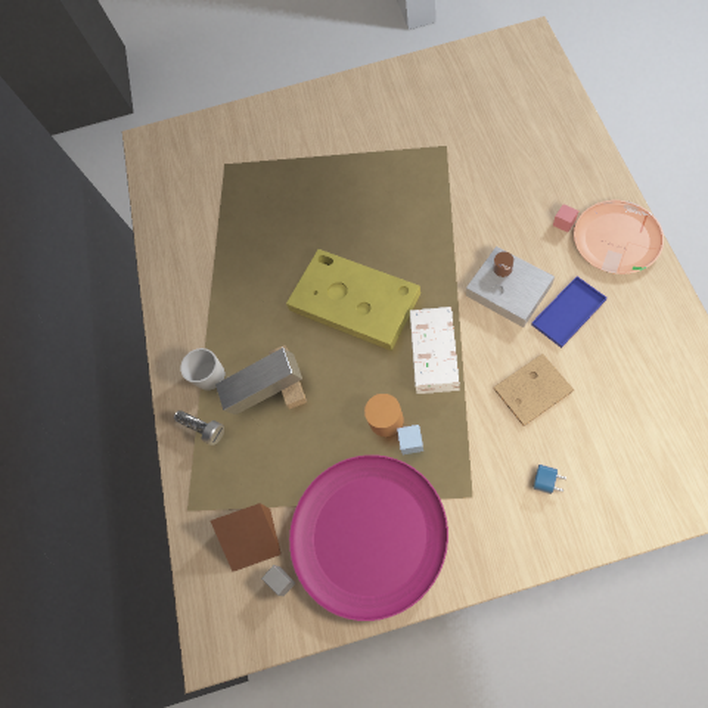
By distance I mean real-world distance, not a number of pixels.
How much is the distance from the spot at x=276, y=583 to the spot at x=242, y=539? 8.6 cm
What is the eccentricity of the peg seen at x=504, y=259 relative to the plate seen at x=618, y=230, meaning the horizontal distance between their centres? 21.7 cm
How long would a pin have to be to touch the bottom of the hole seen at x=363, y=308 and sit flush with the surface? 0.6 cm
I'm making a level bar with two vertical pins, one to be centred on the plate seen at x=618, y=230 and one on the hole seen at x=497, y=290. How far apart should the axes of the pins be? 24.3 cm
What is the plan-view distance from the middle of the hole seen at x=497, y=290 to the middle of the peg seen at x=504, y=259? 4.3 cm
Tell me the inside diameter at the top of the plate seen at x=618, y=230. 14.7 cm
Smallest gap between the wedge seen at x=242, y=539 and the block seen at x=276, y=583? 1.6 cm
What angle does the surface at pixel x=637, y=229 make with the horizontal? 1 degree
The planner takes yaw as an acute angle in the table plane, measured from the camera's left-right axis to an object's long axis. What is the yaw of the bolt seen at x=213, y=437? 28 degrees
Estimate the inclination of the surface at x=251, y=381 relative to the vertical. 76 degrees
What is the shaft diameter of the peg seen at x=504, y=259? 3.3 cm
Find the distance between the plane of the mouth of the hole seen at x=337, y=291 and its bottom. 0.6 cm
